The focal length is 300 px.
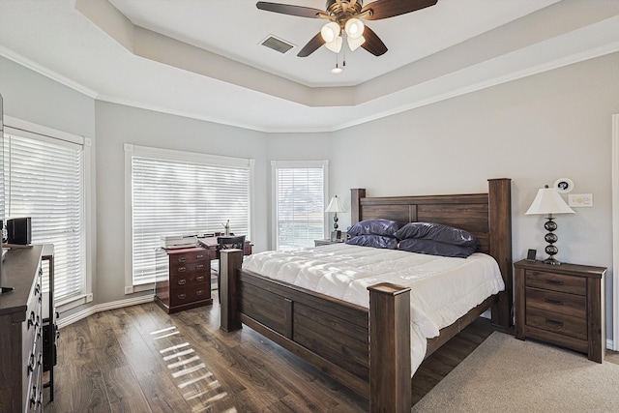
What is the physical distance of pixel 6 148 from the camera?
112 inches

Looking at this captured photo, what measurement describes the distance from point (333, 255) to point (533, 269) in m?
1.95

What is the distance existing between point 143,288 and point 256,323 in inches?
88.7

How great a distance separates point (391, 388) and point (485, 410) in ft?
2.63

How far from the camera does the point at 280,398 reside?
2107 millimetres

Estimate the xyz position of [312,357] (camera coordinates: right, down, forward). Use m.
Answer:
(0.03, 1.17, 2.31)

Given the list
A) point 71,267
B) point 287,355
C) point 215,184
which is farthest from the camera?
point 215,184

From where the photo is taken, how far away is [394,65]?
366 cm

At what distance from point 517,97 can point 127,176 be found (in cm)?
494

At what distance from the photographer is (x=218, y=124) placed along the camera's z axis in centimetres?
498

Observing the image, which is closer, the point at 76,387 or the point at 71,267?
the point at 76,387

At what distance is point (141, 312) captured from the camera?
383cm

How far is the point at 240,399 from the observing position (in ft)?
6.90

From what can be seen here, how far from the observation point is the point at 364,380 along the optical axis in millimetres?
1953

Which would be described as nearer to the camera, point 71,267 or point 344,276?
point 344,276

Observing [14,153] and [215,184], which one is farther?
[215,184]

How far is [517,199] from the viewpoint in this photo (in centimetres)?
335

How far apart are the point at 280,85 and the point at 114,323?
11.7ft

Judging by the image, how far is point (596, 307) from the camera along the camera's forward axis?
8.32 ft

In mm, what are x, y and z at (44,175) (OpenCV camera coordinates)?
(-2878, -335, 3234)

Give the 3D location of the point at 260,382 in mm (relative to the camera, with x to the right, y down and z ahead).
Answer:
(-377, 1360, 2305)

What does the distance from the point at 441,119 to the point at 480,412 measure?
3.31m

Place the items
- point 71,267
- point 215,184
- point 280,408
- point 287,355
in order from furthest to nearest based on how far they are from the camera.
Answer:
1. point 215,184
2. point 71,267
3. point 287,355
4. point 280,408
